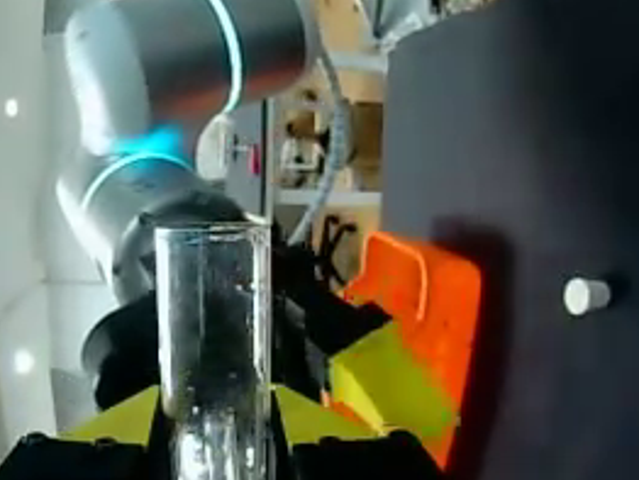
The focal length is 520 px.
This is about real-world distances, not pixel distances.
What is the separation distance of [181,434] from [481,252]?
394mm

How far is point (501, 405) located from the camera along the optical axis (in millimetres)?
407

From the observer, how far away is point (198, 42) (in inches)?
11.76

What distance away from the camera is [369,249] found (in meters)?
0.546

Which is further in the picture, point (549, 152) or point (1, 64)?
point (1, 64)

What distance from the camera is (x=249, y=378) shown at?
0.338ft

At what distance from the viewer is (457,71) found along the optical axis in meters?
0.485

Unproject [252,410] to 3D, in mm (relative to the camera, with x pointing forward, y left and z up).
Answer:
(104, 13, -36)

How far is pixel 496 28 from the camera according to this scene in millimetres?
412

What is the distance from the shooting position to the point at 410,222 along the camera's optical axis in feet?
1.980

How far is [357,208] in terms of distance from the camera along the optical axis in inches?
117.23

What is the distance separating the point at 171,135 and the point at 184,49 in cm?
6.7

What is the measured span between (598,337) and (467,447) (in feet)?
0.652

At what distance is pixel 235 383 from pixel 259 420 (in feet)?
0.033

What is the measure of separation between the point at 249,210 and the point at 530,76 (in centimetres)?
169.9

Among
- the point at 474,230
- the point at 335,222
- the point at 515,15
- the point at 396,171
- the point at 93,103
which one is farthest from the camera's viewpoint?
the point at 335,222

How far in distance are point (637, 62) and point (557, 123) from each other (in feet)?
0.296

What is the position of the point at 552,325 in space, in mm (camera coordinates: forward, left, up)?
(355, -175, -64)

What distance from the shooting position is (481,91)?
44.8 centimetres

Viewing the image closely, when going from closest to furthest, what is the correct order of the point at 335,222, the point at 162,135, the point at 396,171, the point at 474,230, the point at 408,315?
the point at 162,135 < the point at 474,230 < the point at 408,315 < the point at 396,171 < the point at 335,222

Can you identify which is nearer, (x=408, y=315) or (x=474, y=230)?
(x=474, y=230)

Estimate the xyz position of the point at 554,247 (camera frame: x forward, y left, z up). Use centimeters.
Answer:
(35.5, -17.5, -0.8)
